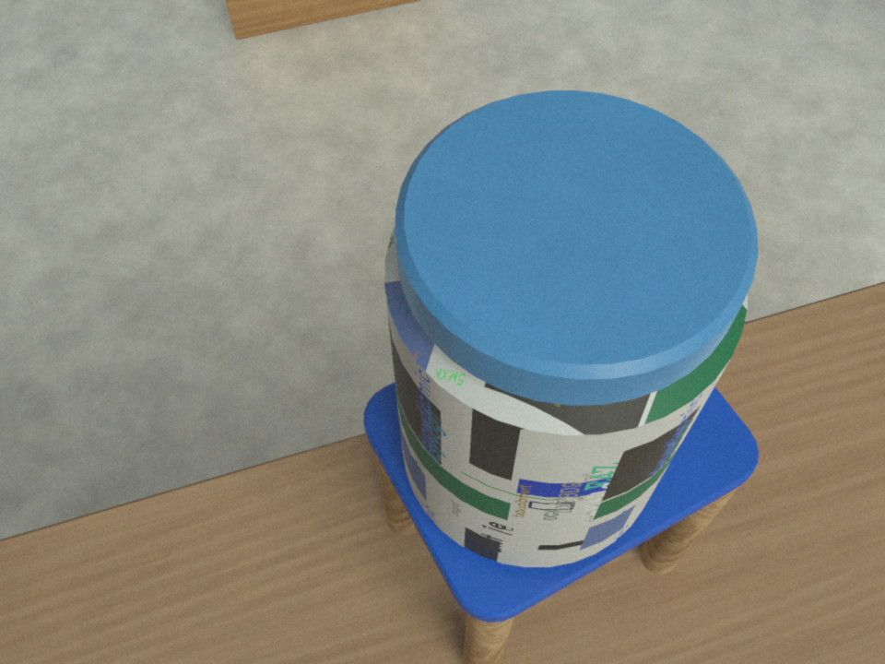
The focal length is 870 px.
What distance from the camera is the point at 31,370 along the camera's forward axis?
1.12 m

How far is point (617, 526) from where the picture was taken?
0.24 m

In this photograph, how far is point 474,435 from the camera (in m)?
0.19

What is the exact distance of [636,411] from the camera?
0.17 metres

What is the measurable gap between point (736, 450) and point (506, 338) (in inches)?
5.91

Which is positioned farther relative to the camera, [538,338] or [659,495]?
[659,495]

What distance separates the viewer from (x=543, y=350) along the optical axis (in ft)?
0.53

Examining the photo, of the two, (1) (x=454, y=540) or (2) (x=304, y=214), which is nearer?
(1) (x=454, y=540)

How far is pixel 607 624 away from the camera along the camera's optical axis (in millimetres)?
364

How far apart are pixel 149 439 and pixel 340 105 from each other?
60.1 cm

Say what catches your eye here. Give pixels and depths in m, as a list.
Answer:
- jar (560, 316): 0.165 m

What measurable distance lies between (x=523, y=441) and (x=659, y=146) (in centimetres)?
7.0

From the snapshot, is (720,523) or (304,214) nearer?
(720,523)

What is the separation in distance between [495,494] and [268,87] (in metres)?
1.28

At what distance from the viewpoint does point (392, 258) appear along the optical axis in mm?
194

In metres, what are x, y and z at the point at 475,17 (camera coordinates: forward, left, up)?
(1.460, -0.055, 0.529)

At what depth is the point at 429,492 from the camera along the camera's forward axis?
0.24 m

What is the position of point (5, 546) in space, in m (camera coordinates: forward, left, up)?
(0.382, 0.193, -0.094)
